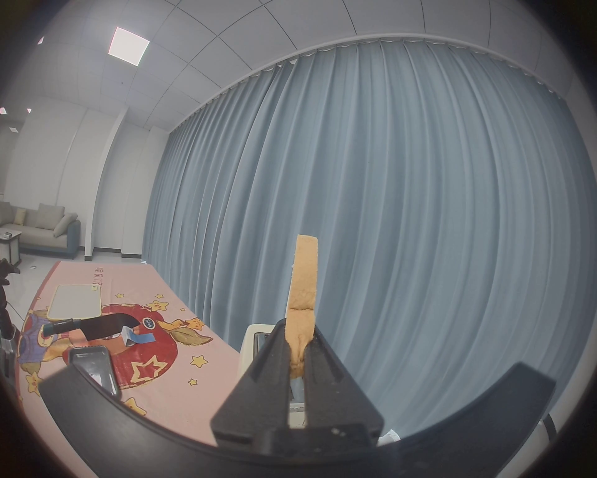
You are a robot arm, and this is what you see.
Q: Please compute the straight-line distance between the bread at <303, 292> and the toaster at <256, 343>.
A: 20.9 cm
Q: Need depth of pixel <150, 222> from the camera.
A: 236.4 cm
Q: In terms of distance from the camera, does pixel <194, 286> exceed the bread at <303, 292>? Write 1 for yes and 0 for no.
A: 1
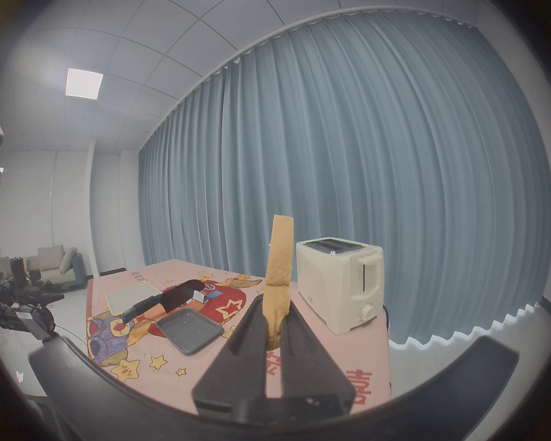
Q: Please compute the straight-line distance between the toaster at <340, 284> and the bread at <281, 252>.
A: 22.0 cm
Q: Need depth of pixel <244, 155> from the camera.
A: 119.4 cm
Q: In terms of distance from the camera, does the toaster at <340, 284> exceed pixel <172, 167>? Write 1 for yes and 0 for no.
A: 0
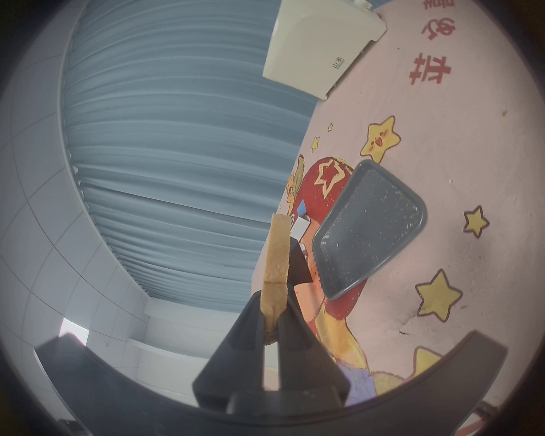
Q: Please compute the straight-line distance between pixel <180, 166> and the bread at <278, 249>.
A: 111.6 cm
Q: Need depth of the bread at <278, 249> from the camera.
A: 8.1 cm
Q: In terms of distance from the camera, does pixel <187, 322> exceed pixel <335, 210>? Write 1 for yes and 0 for no.
A: 1
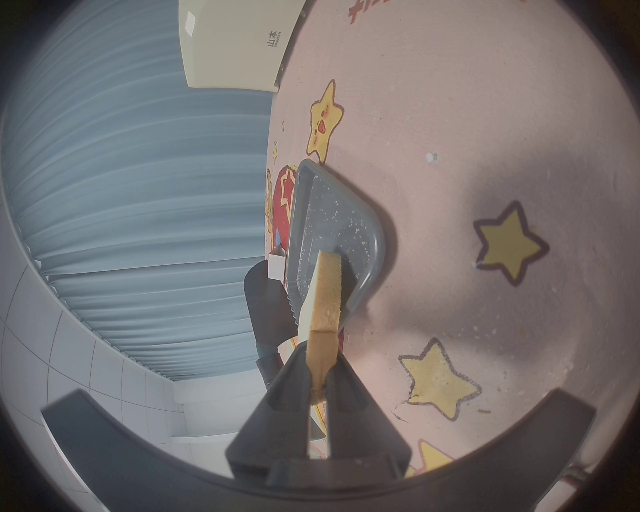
Q: Please compute the straight-line distance between the tray at <347, 219> and pixel <226, 310>.
A: 170.3 cm
Q: Need depth of pixel <171, 349> from the camera.
A: 156.0 cm
Q: In terms of distance from the camera, does pixel <226, 310> exceed the tray at <347, 219>? Write 1 for yes and 0 for no.
A: 1
